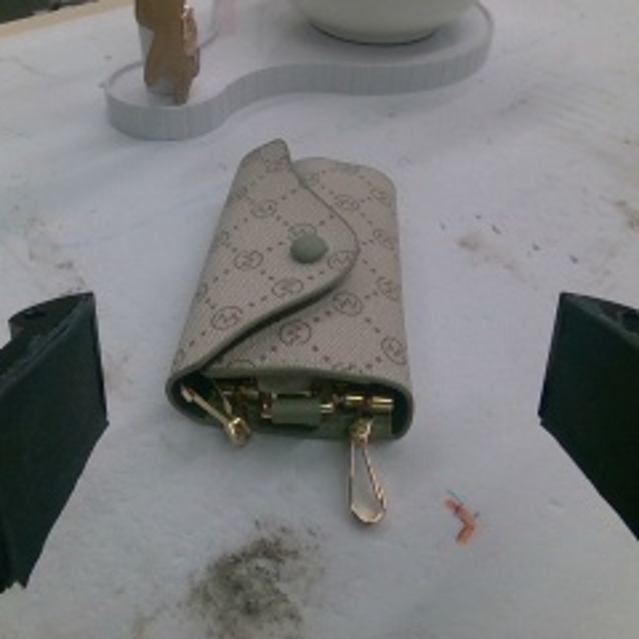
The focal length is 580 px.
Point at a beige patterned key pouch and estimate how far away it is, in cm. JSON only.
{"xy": [294, 358], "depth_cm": 14.7}
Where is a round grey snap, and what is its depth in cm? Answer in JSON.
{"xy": [307, 246], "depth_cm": 16.7}
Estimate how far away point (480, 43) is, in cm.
32.6
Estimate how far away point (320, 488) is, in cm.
15.1
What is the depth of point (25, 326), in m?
0.090
